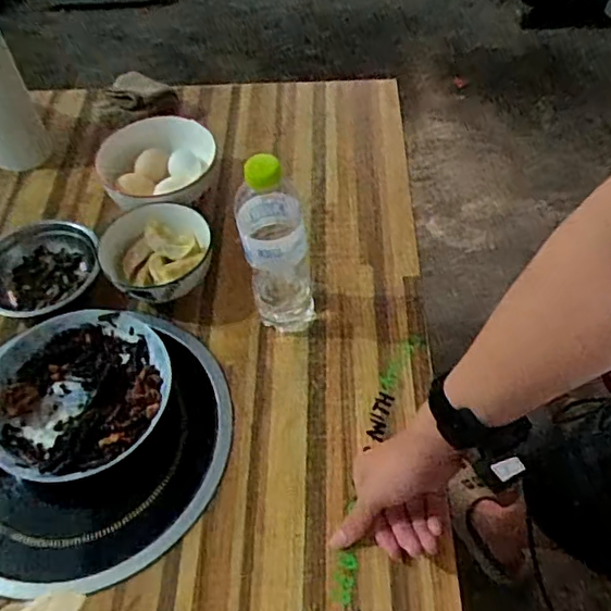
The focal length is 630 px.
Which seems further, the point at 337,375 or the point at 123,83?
the point at 123,83

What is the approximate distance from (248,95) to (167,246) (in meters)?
0.375

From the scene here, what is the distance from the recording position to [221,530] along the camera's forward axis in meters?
0.597

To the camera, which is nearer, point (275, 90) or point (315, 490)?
point (315, 490)

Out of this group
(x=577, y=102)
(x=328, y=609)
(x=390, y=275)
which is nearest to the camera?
(x=328, y=609)

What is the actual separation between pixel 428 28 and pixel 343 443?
1826 millimetres

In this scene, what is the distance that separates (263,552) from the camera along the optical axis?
570mm

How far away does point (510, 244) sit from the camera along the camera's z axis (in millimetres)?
1836

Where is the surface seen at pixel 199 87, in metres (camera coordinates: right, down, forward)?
(-0.169, -0.348, 1.000)

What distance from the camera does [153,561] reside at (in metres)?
0.578

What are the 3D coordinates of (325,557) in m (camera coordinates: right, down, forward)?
(0.018, 0.229, 0.571)

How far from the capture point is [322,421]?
65.0cm

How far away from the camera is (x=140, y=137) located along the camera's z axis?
830 millimetres

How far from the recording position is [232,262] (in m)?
0.779

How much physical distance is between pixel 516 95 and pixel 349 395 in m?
1.880

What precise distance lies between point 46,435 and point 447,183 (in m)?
1.622

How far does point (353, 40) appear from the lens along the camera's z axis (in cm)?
240.4

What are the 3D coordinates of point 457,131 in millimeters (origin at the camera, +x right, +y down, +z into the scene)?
(507, -583, 2097)

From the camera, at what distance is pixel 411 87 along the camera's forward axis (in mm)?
2086

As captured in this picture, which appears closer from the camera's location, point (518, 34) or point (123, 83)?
point (123, 83)

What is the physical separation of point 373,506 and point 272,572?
0.364 ft

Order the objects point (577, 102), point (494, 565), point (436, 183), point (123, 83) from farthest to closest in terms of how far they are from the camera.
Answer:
point (577, 102)
point (436, 183)
point (494, 565)
point (123, 83)

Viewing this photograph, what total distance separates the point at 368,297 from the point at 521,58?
1882mm
